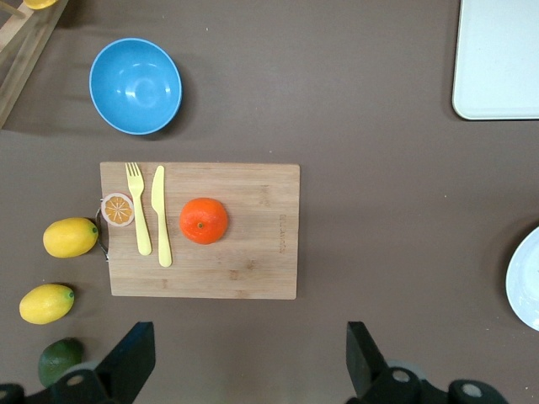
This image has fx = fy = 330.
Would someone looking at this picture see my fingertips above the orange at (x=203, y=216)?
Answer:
No.
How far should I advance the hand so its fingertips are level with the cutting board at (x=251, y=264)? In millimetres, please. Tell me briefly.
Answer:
The cutting board at (x=251, y=264): 401mm.
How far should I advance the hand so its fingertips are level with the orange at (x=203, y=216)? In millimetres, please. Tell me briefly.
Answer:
The orange at (x=203, y=216): 336mm.
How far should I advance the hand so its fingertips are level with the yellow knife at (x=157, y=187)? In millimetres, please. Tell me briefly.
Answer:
The yellow knife: 385mm.
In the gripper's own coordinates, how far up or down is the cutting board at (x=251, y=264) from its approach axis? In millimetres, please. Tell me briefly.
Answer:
The gripper should go 76mm down.
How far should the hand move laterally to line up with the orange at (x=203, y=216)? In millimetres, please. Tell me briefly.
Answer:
My estimate is 95mm to the left.
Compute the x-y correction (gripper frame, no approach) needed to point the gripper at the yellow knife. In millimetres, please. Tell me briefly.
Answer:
181mm to the left and 59mm up should do it.
